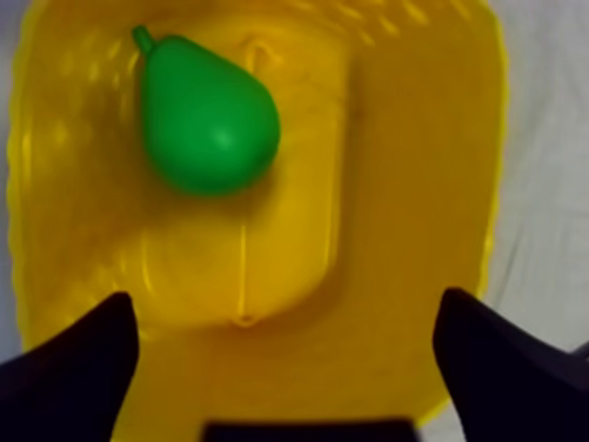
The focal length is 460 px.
Looking at this photo, what's the depth of pixel (576, 42)? Answer in a sentence.
The z-distance from the camera to pixel (576, 42) is 26.7 cm.
How far is the pear seen at (207, 115) from me, looking through this camera? Answer in a sentence.
Relative to the camera, the pear seen at (207, 115) sits at a depth of 18.6 cm.
How far back from the lens is pixel (173, 95)? Answer in a sentence.
The distance from the camera to pixel (173, 95) is 18.6 cm.
How far does pixel (122, 22) lie from the point of view of this shot? Answer in a sentence.
From the lens, pixel (122, 22) is about 17.4 cm away.
How far is pixel (68, 152) to the pear seen at (207, 115)? Answer in a sentence.
In the real scene, pixel (68, 152) and the pear seen at (207, 115) are separated by 6.1 cm, point to point.
Can you tell how far pixel (96, 99) is from the camera? Answer in a sentence.
Pixel (96, 99) sits 18.2 cm from the camera.
Is pixel (68, 152) further away from the camera than pixel (265, 223)? Reply YES or NO.
NO
Checking: how far is pixel (214, 163) from my camera right now? Answer in a sentence.
The camera depth at pixel (214, 163) is 19.2 cm.
